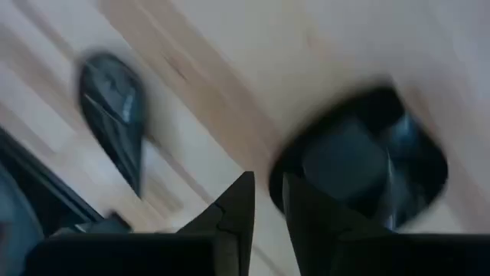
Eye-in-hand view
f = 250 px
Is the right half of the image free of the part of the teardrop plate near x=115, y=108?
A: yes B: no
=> A: yes
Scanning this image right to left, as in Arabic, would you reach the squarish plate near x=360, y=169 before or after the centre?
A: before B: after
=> A: before
